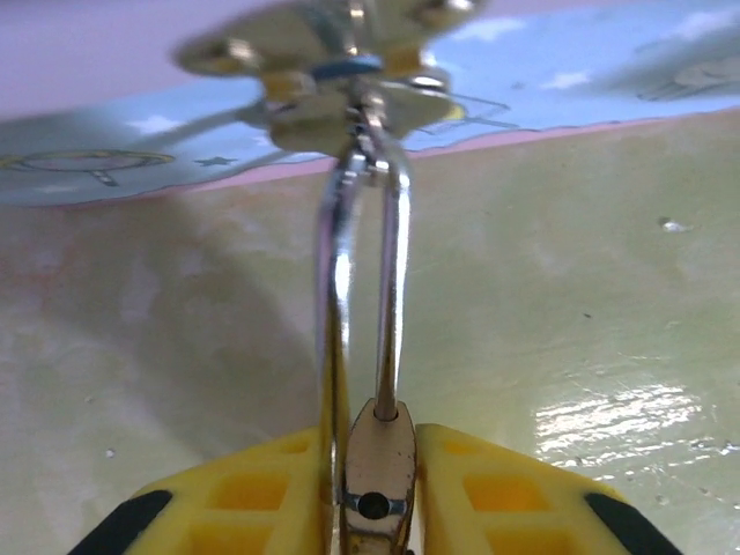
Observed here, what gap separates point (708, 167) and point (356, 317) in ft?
0.257

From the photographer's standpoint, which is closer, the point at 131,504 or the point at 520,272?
the point at 131,504

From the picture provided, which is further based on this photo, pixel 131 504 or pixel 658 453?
pixel 658 453

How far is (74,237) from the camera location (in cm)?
10.5

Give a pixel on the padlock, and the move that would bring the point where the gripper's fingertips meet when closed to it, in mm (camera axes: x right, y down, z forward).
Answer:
[379, 480], offset (1, 5, -18)

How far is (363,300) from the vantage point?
3.93 inches

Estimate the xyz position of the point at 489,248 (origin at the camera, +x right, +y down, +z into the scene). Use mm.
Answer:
(25, -6, 97)

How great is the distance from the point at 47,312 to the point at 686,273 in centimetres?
14.3

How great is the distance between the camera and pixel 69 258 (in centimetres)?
10.6

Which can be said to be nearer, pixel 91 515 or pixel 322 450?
pixel 322 450

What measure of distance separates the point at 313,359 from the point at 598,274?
64 mm

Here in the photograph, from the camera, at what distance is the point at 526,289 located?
9.6 centimetres

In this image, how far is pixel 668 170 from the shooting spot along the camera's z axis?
3.62 inches

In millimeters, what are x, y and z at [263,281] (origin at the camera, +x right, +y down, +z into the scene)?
(-24, 1, 102)

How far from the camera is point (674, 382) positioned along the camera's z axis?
9.5 cm

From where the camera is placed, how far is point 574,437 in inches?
3.84

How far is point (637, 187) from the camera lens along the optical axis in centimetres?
9.3
